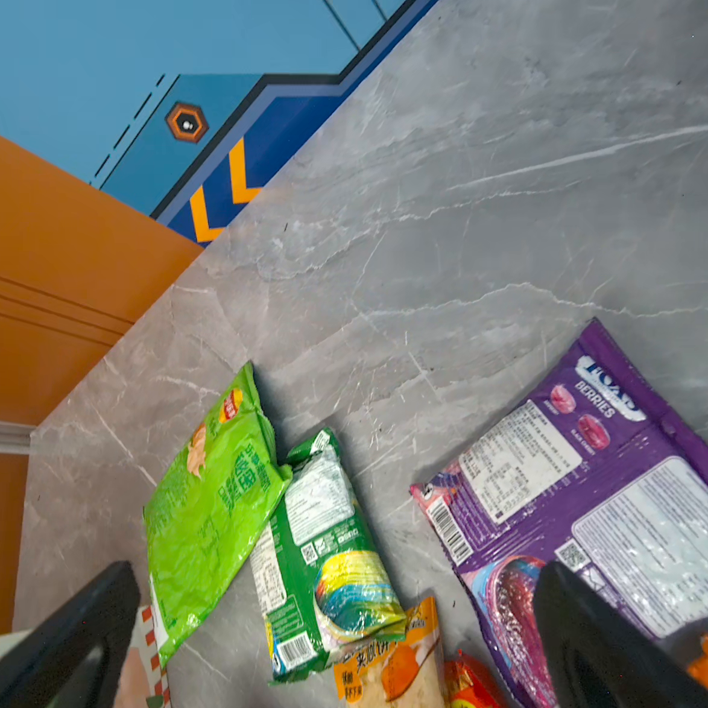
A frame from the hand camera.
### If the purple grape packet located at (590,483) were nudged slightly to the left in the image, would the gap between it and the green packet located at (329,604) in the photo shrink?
Yes

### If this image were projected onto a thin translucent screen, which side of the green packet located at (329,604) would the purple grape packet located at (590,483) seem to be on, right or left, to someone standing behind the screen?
Left

